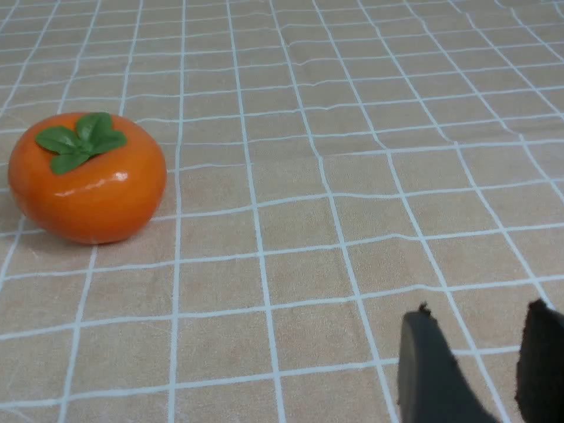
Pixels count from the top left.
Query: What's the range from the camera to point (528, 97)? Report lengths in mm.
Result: about 429 mm
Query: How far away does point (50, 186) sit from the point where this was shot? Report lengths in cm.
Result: about 28 cm
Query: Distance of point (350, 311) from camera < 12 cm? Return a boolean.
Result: false
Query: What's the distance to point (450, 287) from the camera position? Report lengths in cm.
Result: about 28 cm
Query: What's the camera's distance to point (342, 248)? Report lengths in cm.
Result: about 31 cm
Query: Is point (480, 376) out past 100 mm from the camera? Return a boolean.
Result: true
